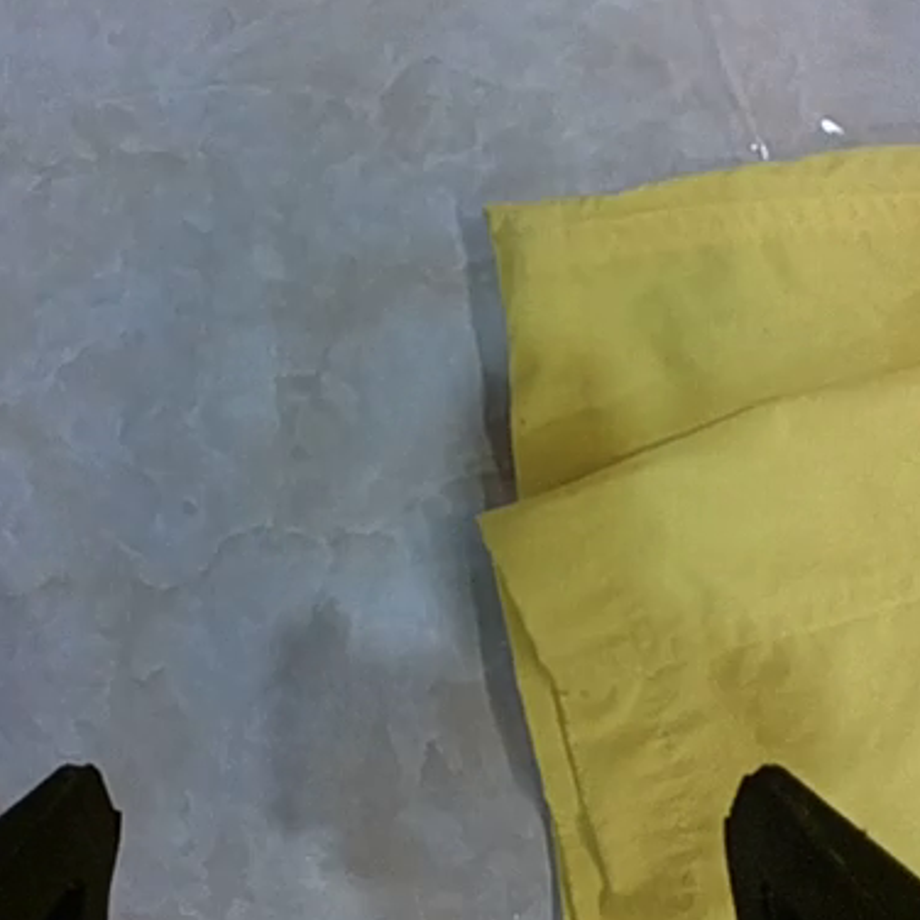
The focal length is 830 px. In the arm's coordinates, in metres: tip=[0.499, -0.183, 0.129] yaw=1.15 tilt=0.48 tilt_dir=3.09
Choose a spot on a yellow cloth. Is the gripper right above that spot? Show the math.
Yellow cloth: at (855, 522)
Going straight down, the gripper lands at: (504, 605)
Error right in the image ≈ 0.090 m
Error up in the image ≈ 0.023 m
Image right, in the arm's axes = (cos(yaw), sin(yaw)) = (cos(1.15), sin(1.15)) = (0.408, 0.913)
Image up, in the arm's axes = (-sin(yaw), cos(yaw)) = (-0.913, 0.408)
Move = error right · image right + error up · image up = 0.090 · (0.408, 0.913) + 0.023 · (-0.913, 0.408) = (0.016, 0.092) m
New position = tip + move = (0.499, -0.183) + (0.016, 0.092) = (0.515, -0.091) m
Distance to move = √(0.016² + 0.092²) = 0.093 m
Lined up (within 0.02 m)? 0.093 ≥ 0.02, so no
